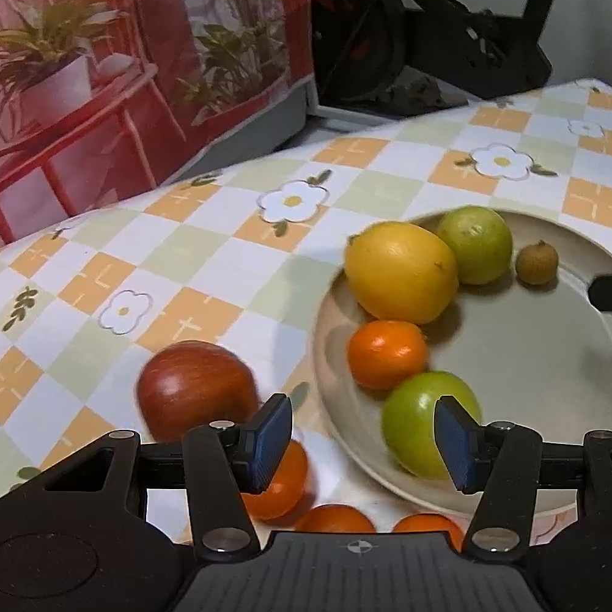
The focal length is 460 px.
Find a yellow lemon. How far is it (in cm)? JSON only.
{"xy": [401, 274], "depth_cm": 22.7}
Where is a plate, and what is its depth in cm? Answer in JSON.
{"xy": [545, 362], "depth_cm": 24.0}
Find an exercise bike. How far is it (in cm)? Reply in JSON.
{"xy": [364, 34], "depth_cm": 113.7}
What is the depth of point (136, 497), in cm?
7.5
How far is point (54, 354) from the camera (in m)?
0.279
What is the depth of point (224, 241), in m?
0.337
